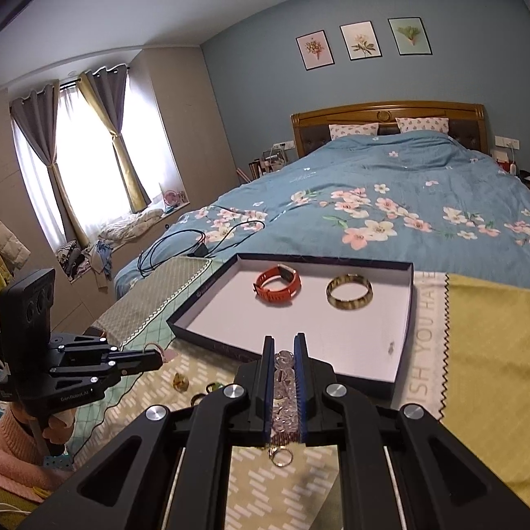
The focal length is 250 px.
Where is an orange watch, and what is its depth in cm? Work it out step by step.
Position in the image: (272, 296)
Edges: (264, 300), (290, 268)
Apparent size = sqrt((290 - 264)^2 + (300 - 268)^2) = 41 px
Physical size ≈ 6.2 cm
Depth = focal length * physical size / apparent size = 250 * 6.2 / 41 = 37.8 cm
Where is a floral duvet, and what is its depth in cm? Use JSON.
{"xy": [420, 198], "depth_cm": 78.2}
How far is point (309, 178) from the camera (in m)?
1.079
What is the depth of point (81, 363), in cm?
18.4
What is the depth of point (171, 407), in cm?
24.1
